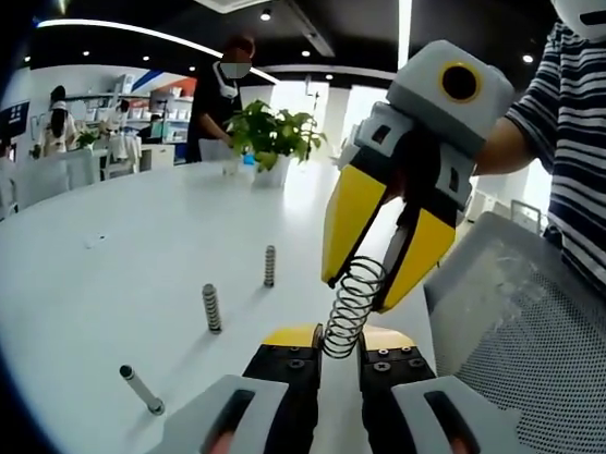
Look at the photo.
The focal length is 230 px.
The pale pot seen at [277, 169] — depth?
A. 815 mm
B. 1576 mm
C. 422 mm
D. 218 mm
A.
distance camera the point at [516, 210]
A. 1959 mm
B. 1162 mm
B.
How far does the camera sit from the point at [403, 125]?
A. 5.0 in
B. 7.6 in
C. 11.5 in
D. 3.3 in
A.
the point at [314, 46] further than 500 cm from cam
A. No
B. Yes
A.
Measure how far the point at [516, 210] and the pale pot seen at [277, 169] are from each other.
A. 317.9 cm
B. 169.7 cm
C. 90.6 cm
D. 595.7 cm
B.
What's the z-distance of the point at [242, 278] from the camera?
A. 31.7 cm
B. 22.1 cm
A.
